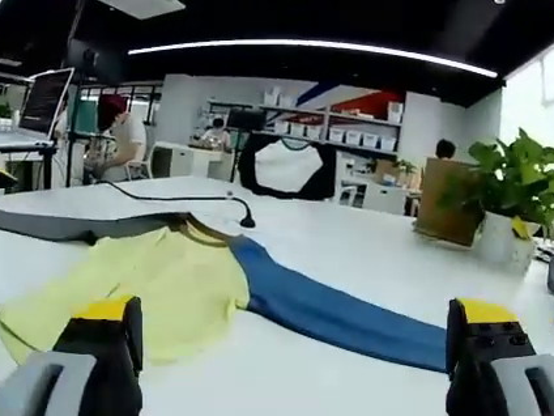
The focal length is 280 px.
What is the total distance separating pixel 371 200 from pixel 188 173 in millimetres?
2379

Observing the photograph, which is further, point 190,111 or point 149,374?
point 190,111

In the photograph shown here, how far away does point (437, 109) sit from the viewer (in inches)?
175.03

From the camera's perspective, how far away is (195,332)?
0.815 ft

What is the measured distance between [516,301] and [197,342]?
0.521 metres

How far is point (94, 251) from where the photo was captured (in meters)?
0.345

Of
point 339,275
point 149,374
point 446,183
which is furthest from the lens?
point 446,183

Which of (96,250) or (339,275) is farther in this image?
(339,275)

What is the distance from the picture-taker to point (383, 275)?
466 millimetres

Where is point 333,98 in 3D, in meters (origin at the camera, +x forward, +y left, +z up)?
(5.091, -1.121, 2.162)

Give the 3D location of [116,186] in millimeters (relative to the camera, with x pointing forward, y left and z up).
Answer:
(789, 523, 56)

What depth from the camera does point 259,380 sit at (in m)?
0.207

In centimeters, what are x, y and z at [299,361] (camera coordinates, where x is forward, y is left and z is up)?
(23.7, -1.9, -15.0)

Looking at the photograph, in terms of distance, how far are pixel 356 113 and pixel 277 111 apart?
1.616 m

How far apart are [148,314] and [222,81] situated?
6.269m

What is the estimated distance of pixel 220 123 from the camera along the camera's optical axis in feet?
15.414

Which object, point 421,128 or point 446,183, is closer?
point 446,183

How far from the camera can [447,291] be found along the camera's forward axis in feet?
1.329

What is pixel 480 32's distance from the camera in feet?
6.795

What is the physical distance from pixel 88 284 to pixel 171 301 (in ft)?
0.362

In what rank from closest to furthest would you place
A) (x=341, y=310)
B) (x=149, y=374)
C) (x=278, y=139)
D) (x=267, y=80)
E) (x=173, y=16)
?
(x=149, y=374), (x=341, y=310), (x=278, y=139), (x=173, y=16), (x=267, y=80)

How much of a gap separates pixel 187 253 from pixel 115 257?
0.122m

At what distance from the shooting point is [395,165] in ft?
9.818
